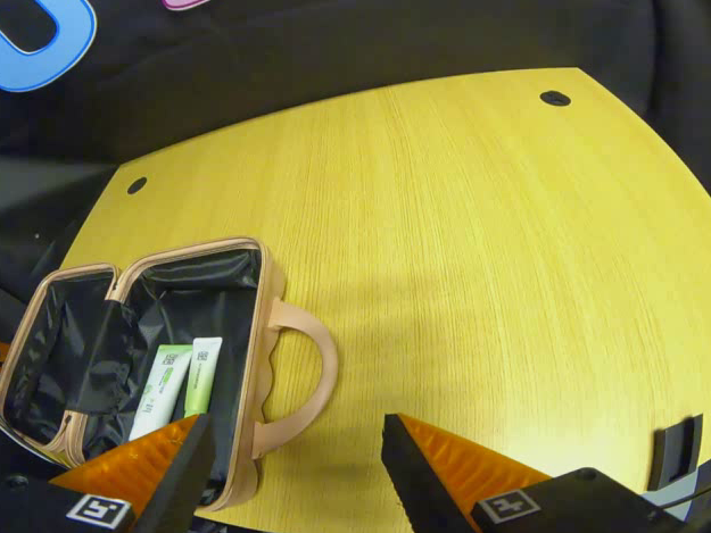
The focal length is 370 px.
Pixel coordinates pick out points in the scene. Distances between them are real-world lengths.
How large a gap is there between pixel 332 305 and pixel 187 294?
200 millimetres

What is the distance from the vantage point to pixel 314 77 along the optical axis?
22.73 inches

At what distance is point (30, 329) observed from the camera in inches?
15.41

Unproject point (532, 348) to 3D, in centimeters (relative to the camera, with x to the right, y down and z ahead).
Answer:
(17.6, 8.7, 31.6)

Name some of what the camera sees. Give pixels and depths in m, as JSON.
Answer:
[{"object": "table", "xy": [465, 277], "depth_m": 0.379}, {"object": "suitcase", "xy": [140, 359], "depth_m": 0.387}]

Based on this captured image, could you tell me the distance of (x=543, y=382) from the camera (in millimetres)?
293

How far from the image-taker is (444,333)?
13.78 inches

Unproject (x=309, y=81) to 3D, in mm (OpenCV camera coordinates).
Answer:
(-67, -384, 582)

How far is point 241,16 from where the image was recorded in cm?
42.1

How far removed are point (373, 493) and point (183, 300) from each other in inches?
13.86

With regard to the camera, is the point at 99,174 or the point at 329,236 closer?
the point at 329,236

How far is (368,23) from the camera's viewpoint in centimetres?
46.8

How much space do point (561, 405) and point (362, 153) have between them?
467 millimetres

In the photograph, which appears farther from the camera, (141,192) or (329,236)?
(141,192)

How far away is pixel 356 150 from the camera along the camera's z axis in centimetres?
54.9

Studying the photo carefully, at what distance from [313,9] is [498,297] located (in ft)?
1.739

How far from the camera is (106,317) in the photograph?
1.188ft

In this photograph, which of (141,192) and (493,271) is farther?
(141,192)
